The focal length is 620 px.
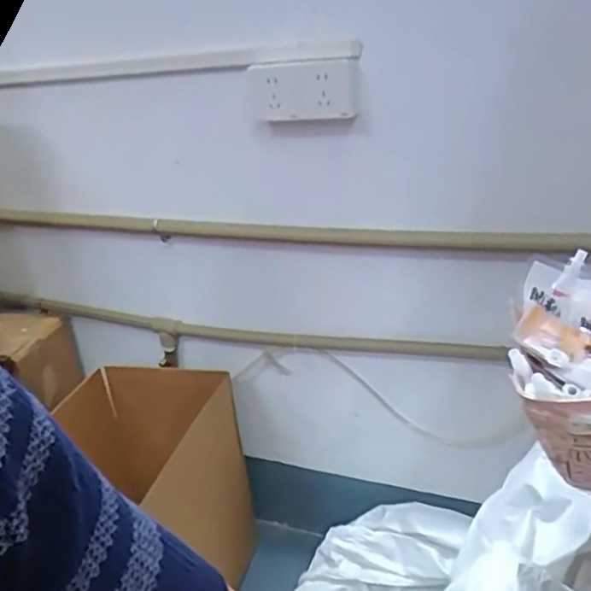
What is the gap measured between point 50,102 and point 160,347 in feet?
1.803

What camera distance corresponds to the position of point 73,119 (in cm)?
126.2

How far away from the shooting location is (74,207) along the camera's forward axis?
1299mm

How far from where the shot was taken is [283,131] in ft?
3.476

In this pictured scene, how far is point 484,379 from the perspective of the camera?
3.538 ft

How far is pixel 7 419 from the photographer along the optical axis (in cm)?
25.6

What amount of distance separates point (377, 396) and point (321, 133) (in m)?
0.505

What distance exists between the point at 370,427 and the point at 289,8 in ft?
2.560

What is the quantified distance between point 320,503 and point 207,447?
28.4cm

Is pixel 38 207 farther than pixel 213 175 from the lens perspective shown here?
Yes

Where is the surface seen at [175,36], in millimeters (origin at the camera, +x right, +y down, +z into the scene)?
(-232, -501, 1201)

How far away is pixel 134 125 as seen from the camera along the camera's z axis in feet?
3.995

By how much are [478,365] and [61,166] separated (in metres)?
0.916

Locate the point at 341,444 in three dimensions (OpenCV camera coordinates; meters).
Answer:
(0.095, 0.308, 1.287)

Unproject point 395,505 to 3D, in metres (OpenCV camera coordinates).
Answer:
(0.203, 0.424, 1.258)

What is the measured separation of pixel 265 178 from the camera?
1140mm

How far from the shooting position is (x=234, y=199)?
117.9 cm

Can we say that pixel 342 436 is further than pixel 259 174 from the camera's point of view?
Yes

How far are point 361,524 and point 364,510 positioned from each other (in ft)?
0.150

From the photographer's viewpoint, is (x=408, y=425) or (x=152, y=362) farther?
(x=152, y=362)

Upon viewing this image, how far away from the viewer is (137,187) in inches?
49.15
